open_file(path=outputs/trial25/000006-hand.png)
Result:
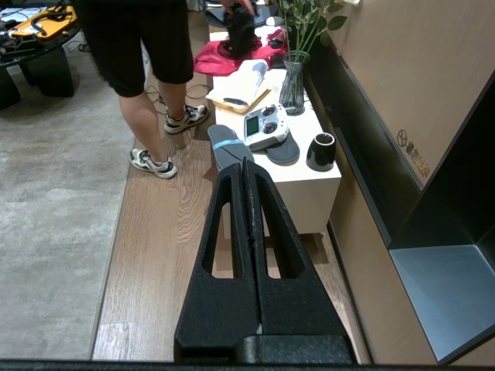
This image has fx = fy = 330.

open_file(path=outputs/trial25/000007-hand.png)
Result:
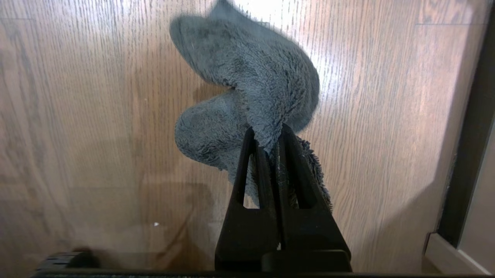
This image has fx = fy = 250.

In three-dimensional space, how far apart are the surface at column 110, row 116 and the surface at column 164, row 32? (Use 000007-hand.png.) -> My estimate is 0.18 metres.
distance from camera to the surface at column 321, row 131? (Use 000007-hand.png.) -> About 0.47 metres.
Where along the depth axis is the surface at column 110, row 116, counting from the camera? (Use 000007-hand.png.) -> It's 0.45 metres away.
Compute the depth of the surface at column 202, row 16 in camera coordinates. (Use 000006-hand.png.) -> About 2.99 metres.
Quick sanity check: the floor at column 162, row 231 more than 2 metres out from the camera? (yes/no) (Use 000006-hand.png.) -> No
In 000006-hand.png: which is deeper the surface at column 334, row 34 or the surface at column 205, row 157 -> It would be the surface at column 205, row 157.
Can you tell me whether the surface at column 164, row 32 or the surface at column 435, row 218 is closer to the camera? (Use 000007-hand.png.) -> It looks like the surface at column 164, row 32 is nearer.
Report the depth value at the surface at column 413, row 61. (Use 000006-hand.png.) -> 0.79 metres or so.
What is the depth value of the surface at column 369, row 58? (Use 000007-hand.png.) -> 0.45 metres.
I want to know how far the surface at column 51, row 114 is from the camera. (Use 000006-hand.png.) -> Approximately 1.94 metres.
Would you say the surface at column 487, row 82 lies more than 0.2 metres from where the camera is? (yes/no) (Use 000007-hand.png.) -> Yes
